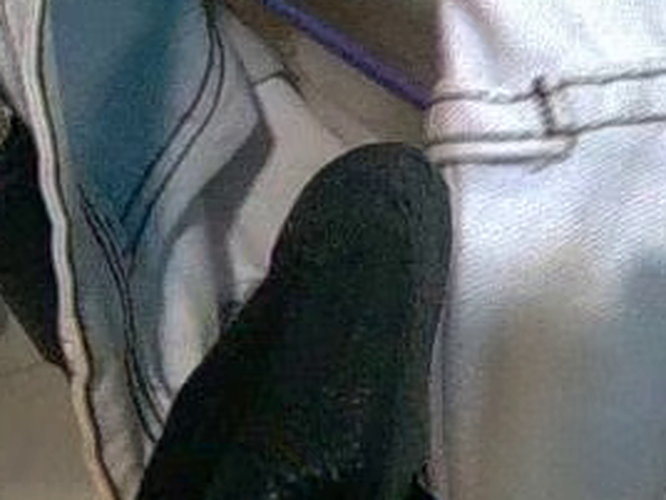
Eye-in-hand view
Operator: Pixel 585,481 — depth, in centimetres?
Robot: 12.9
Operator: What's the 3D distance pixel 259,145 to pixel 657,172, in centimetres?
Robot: 20.6
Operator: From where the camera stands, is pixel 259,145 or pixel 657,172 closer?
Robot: pixel 657,172
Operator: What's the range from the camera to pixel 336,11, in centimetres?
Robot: 27.7
